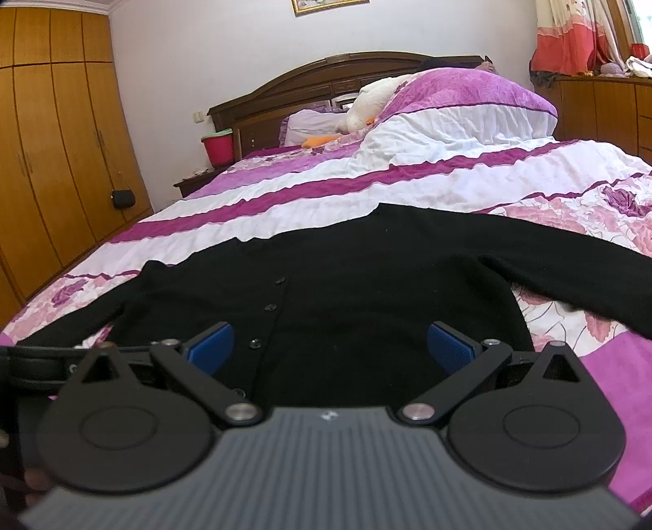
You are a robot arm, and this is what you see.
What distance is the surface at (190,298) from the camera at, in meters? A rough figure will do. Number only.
0.34
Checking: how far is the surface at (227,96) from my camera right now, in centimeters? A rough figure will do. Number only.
207
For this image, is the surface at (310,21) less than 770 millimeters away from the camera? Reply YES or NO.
NO
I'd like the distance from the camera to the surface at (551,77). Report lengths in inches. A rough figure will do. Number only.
58
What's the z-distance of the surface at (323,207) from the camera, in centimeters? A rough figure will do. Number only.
55
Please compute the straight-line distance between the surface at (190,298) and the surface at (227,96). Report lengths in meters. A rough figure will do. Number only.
2.25
